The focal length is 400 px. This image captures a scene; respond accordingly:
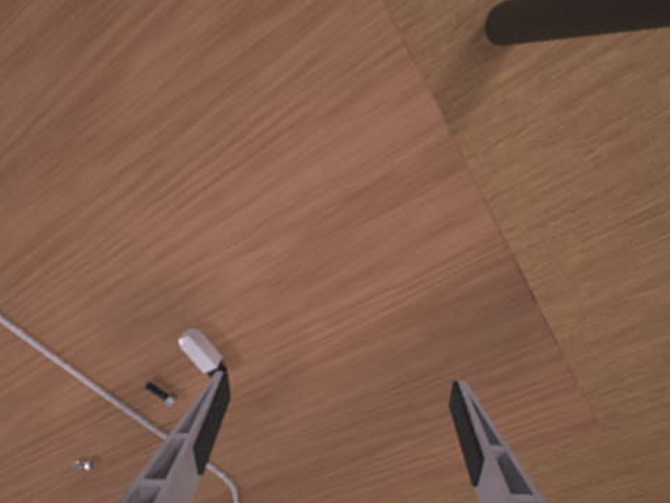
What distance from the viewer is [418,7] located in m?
0.90

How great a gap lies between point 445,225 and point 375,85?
0.355 ft

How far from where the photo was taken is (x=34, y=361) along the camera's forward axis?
0.38 metres

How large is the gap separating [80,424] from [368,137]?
413 millimetres

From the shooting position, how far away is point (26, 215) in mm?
311

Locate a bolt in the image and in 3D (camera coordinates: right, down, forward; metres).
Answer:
(161,394), at (-0.164, 0.135, 0.374)

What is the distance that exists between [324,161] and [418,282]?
118 mm

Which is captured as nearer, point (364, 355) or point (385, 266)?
point (385, 266)

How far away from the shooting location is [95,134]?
0.28 metres

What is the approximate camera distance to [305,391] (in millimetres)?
369

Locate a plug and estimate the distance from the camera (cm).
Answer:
(202, 351), 33.8 cm

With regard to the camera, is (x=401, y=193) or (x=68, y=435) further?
(x=68, y=435)

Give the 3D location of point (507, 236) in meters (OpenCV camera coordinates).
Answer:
(0.488, -0.042, 1.115)

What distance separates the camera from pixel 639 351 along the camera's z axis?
4.091ft

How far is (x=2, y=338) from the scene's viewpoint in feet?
1.21

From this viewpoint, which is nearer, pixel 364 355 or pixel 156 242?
pixel 156 242

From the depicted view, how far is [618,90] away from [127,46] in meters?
1.09

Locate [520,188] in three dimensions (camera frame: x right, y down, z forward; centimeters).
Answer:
(49.6, -16.9, 105.4)

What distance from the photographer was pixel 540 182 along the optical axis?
3.424 feet
